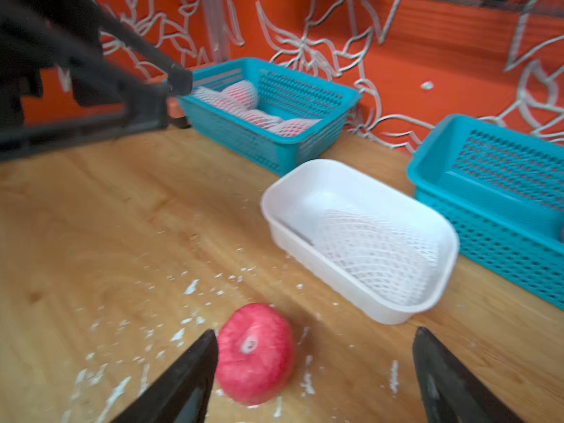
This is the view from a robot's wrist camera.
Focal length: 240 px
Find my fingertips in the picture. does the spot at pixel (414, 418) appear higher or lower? lower
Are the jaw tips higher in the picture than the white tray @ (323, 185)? no
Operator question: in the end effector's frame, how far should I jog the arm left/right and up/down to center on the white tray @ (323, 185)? right by 0.7 centimetres and down by 7.3 centimetres
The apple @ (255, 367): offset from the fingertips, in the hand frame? left by 5.2 centimetres, down by 11.1 centimetres and forward by 5.6 centimetres
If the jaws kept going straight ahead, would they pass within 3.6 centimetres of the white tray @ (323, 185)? no
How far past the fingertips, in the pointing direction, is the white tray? ~33.8 centimetres
